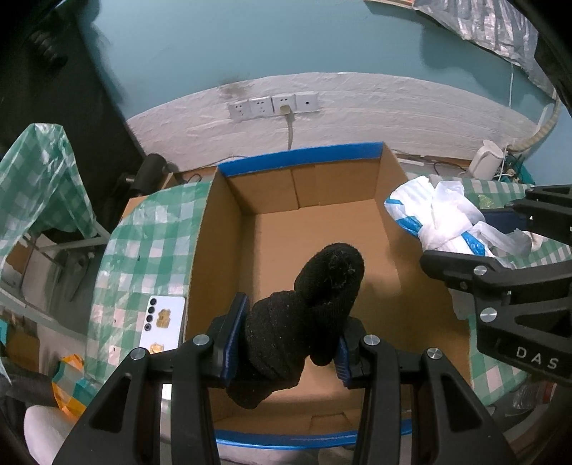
Estimate depth: the white phone @ (162,327).
=> about 270 mm
Is the black sock @ (310,301) less than 130 mm away from where the picture was taken? Reply YES or NO.
=> YES
How much more distant than the spot at (299,409) is the spot at (234,250)?
=> about 99 mm
Estimate the distance that separates the open cardboard box @ (314,232) and the spot at (365,94).
=> about 658 mm
Judging from the image, how far is the white phone @ (162,327) from the black sock @ (310,301)?
=> about 281 mm
the depth at the open cardboard box @ (314,232)?
=> about 319 mm
